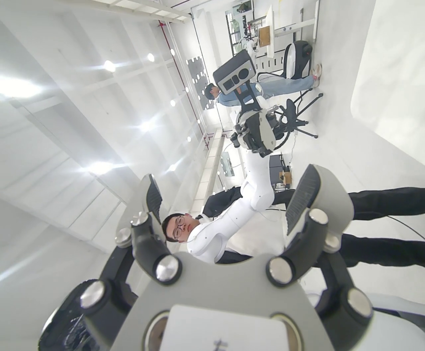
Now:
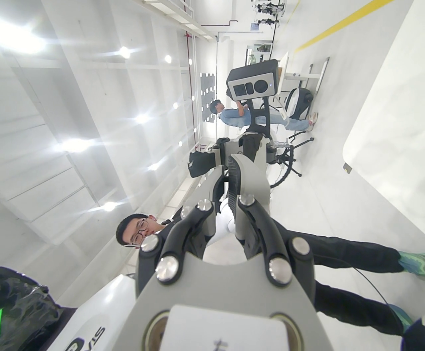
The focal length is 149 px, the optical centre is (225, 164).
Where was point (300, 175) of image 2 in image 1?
[316, 137]
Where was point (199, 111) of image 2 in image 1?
[197, 100]
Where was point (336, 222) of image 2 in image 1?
[364, 174]
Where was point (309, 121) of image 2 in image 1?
[314, 75]
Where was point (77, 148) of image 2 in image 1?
[103, 170]
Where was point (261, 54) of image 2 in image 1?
[243, 14]
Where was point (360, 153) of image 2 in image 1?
[370, 106]
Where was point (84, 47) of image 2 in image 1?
[73, 74]
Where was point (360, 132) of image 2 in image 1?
[366, 84]
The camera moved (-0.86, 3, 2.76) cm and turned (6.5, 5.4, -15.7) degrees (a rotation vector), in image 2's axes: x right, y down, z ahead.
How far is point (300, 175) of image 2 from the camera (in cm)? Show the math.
Same point in image 1: (316, 137)
Lens distortion: small
Corrected for the turn = (316, 137) rotated by (-6.5, -5.4, 15.7) degrees = (299, 177)
Shift in y = 177 - 175 = 2 px, too small to triangulate
Depth by eye ~ 255.8 cm
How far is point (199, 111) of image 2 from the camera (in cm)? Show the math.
Same point in image 1: (197, 100)
Lens distortion: small
Corrected for the turn = (197, 100) rotated by (-6.5, -5.4, 15.7) degrees = (200, 111)
Shift in x = 200 - 199 = 1 px, too small to triangulate
Depth by eye ~ 667.0 cm
